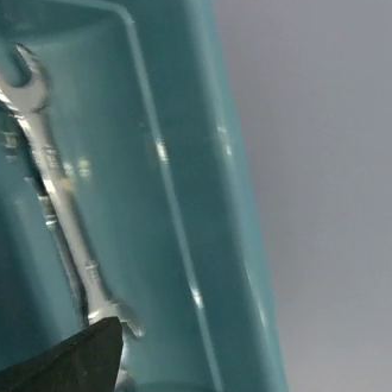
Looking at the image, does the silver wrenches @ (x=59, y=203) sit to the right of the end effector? nope
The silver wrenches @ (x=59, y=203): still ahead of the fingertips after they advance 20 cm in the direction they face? nope
